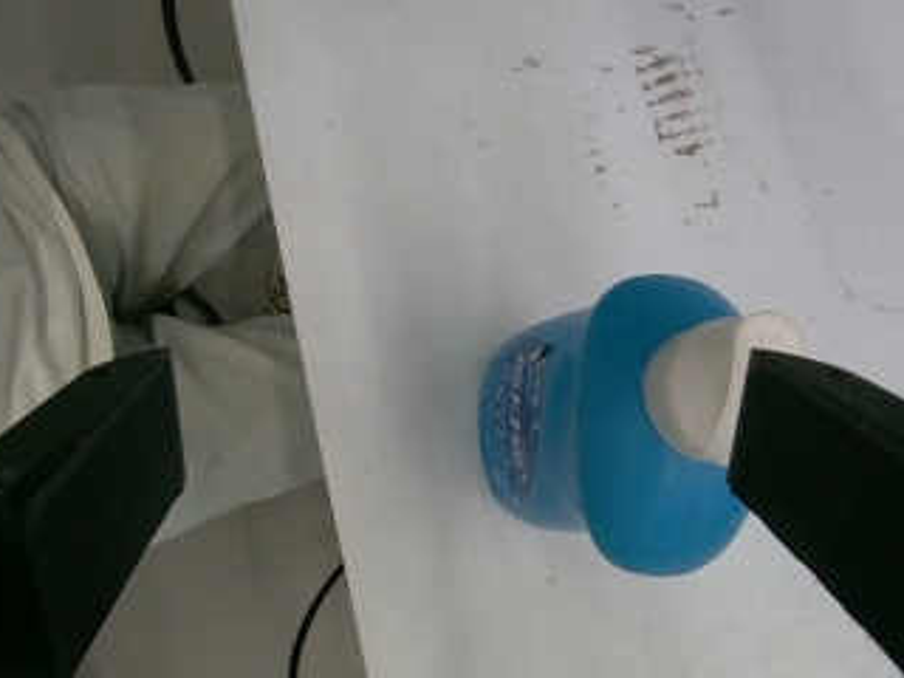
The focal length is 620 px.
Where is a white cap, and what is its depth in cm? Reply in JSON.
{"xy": [696, 377], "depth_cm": 13.3}
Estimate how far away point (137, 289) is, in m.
0.492
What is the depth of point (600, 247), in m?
0.341
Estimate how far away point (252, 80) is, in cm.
34.9
